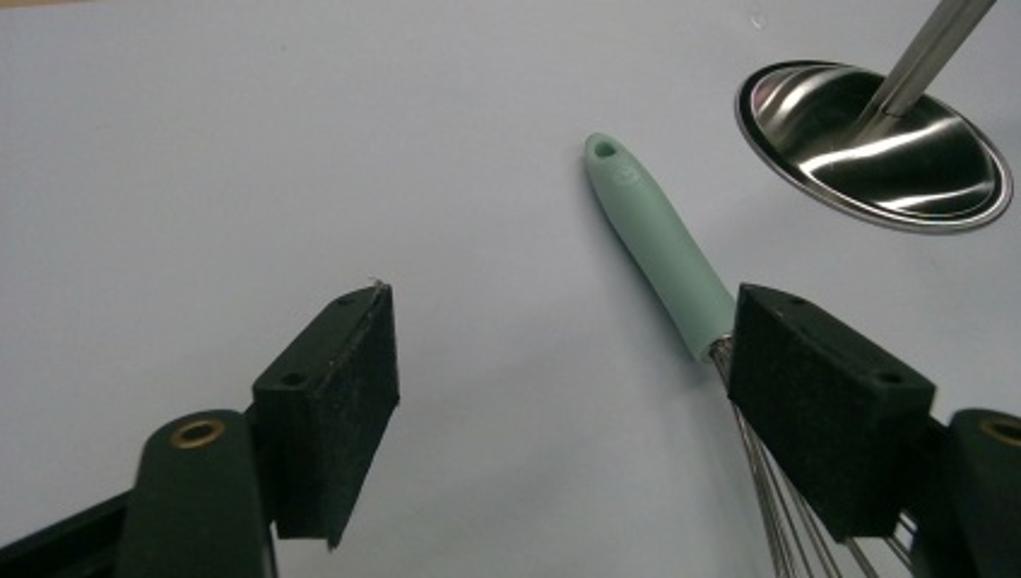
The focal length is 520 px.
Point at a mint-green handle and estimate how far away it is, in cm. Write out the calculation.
Position in the image: (653, 234)
Opposite edges: (634, 256), (682, 227)
Size in the image = sqrt((682 - 634)^2 + (256 - 227)^2) = 56 px
True size ≈ 2.1 cm
Distance = focal length * true size / size in the image = 520 * 2.1 / 56 = 19.5 cm
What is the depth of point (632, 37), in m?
0.34
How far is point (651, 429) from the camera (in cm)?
18.0
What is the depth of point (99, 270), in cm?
20.0
